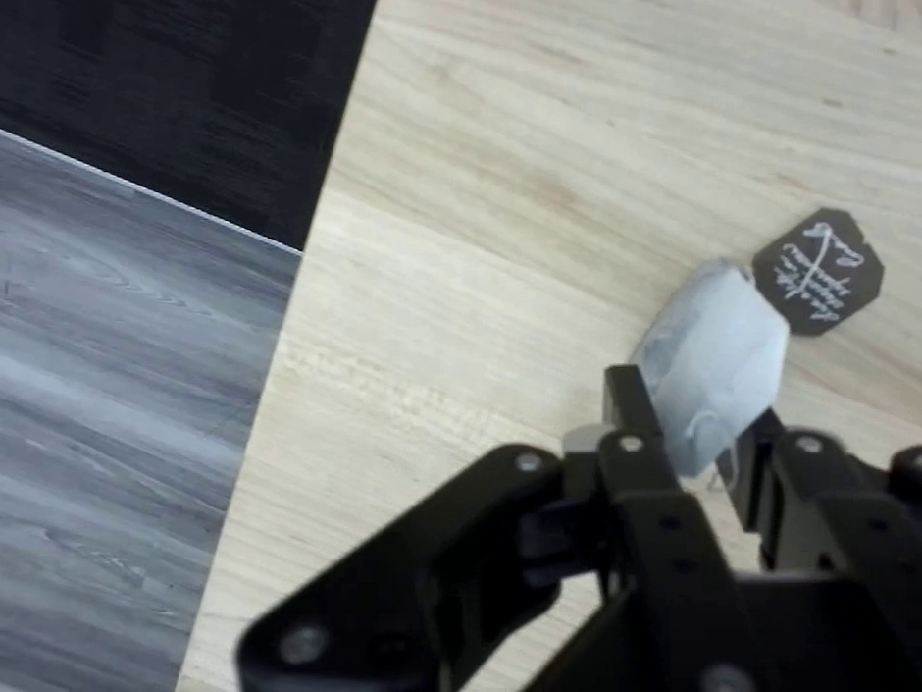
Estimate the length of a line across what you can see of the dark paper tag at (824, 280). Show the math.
Actual size ≈ 2.7 cm
Edges: (789, 230), (850, 316)
Size in the image = √((850 − 789)² + (316 − 230)²) = 105 px
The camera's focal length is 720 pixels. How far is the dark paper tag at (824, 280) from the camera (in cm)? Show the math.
Distance = focal length × actual size / size in the image = 720 × 2.7 / 105 = 18.5 cm
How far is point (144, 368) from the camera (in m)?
1.159
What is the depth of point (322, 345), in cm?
20.2
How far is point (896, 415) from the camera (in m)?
0.193
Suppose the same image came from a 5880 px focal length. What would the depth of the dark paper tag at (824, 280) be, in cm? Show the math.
Distance = focal length × actual size / size in the image = 5880 × 2.7 / 105 = 151.2 cm
